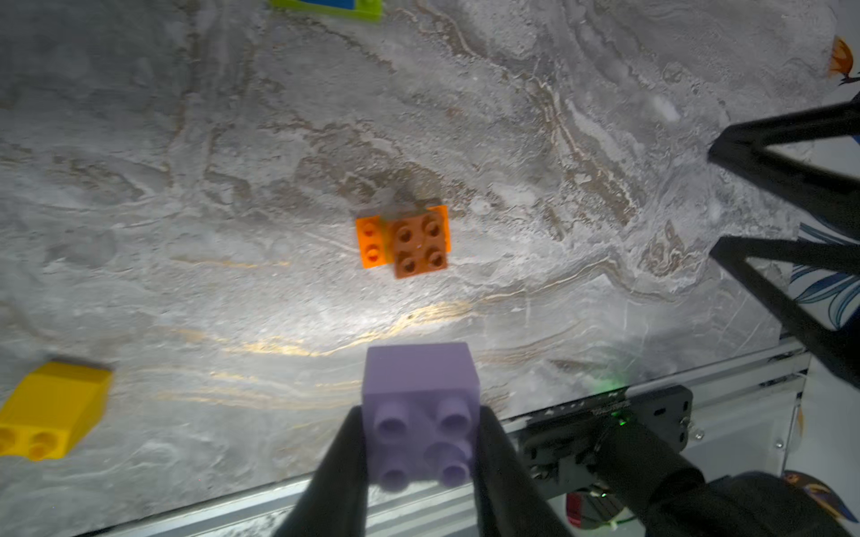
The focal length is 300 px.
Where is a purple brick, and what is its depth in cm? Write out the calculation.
Location: (422, 386)
Endpoints: (363, 419), (478, 414)
Size in pixels = sqrt((478 - 363)^2 + (419 - 414)^2) = 115 px
True size: about 3.0 cm
Distance from the camera = focal length * true size / size in pixels = 300 * 3.0 / 115 = 7.8 cm
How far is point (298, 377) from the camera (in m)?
0.213
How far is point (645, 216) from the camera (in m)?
0.260
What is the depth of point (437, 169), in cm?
20.9
